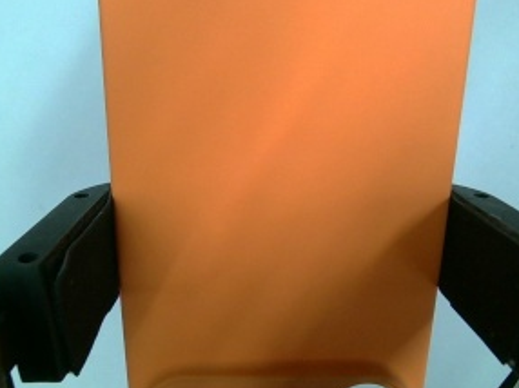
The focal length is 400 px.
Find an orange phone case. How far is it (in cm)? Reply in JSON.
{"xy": [285, 91], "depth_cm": 7.6}
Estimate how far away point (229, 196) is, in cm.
8.1
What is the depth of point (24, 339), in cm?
6.6
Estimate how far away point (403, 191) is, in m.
0.08
